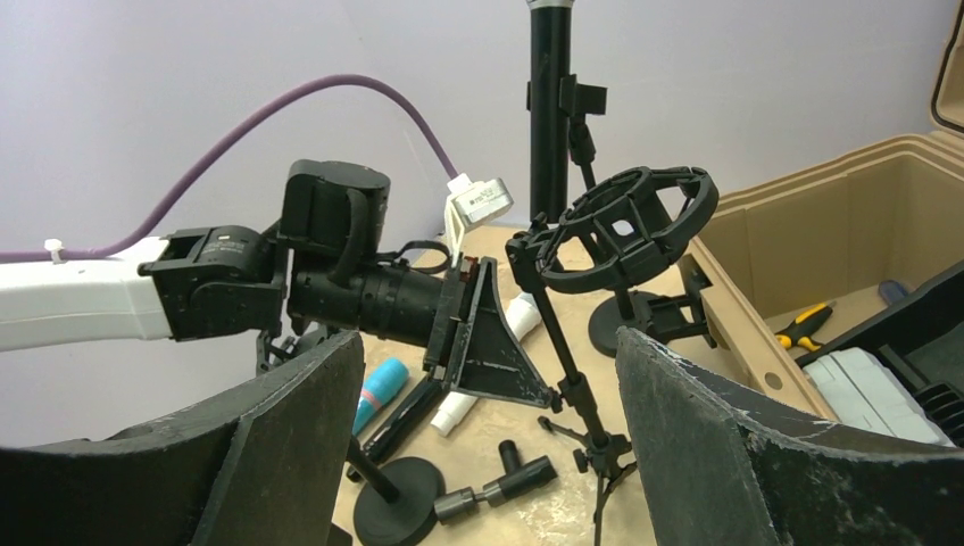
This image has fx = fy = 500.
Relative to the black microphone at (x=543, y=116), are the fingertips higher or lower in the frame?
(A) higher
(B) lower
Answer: (B)
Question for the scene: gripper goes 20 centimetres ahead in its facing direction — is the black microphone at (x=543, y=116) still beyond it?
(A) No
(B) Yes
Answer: (B)
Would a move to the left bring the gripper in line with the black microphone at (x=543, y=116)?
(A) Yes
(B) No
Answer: (B)
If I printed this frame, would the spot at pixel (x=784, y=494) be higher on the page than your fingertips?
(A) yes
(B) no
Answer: (B)
